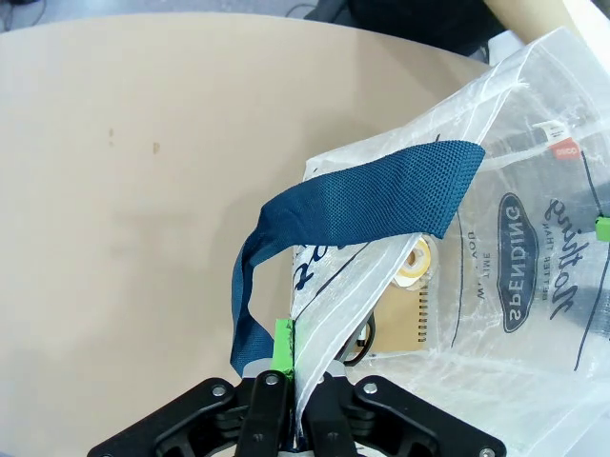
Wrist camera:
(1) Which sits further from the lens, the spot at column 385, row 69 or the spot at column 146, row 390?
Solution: The spot at column 385, row 69 is the farther one.
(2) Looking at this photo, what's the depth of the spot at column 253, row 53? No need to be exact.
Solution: Somewhere near 15 inches.
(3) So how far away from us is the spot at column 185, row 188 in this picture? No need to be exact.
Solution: 14 inches.
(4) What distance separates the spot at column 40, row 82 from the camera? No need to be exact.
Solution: I'd say 12 inches.
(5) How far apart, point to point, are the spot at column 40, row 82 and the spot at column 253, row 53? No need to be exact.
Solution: Straight line: 11 inches.
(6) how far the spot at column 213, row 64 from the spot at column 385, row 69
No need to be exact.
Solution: Somewhere around 9 inches.
